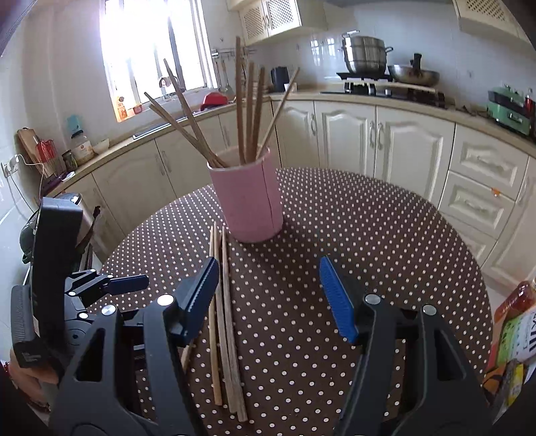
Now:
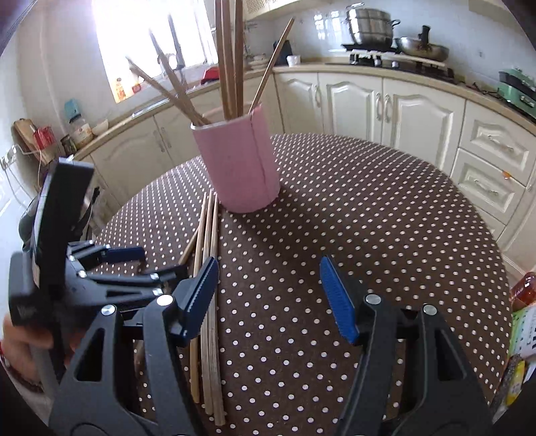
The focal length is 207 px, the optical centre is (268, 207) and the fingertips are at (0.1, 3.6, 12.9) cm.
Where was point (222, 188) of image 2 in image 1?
[234, 221]
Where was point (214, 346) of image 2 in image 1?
[233, 353]
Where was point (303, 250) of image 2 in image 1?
[305, 274]
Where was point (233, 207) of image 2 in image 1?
[242, 237]
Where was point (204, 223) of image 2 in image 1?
[215, 250]
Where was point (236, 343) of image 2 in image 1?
[252, 352]
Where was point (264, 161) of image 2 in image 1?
[271, 198]
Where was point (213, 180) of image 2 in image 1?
[226, 214]
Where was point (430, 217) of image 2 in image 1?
[413, 243]
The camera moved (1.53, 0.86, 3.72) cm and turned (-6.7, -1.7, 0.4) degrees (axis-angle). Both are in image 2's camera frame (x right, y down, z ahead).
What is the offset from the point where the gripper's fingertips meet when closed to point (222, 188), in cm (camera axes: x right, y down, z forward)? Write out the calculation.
Same point in image 1: (234, 221)
Lens distortion: small
Without the rotation = (234, 221) rotated by (6.7, 1.7, -0.4) degrees = (240, 197)
Disparity in x = 240 − 222 = 18 px
Pixels from centre = 240 − 268 = -28 px
Depth = (focal length × move right − pixels from centre × move ahead) ÷ disparity = (207 × 1.53 − (-28) × 3.72) ÷ 18 = (316.71 − (-104.16)) ÷ 18 = 420.87 ÷ 18 = 23.4 cm
Right of the camera = (x − centre x) × depth ÷ focal length = (222 − 268) × 23.4 ÷ 207 = -5.2 cm
Down from the camera = (y − centre y) × depth ÷ focal length = (188 − 207) × 23.4 ÷ 207 = -2.1 cm
Offset = (right, down, depth) − fingertips = (-5.2, -2.1, 23.4) − (0.1, 3.6, 12.9) = (-5.3, -5.7, 10.5) cm
Between the fingers? no
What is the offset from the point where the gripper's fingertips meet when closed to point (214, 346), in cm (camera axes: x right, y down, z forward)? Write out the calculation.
Same point in image 1: (233, 353)
Lens distortion: too large to triangulate
Estimated depth ≈ 12.6 cm
Right of the camera ≈ -4.1 cm
Down from the camera ≈ 10.4 cm
Offset = (right, down, depth) − fingertips = (-4.1, 10.4, 12.6) − (0.1, 3.6, 12.9) = (-4.2, 6.8, -0.3) cm
Between the fingers? no
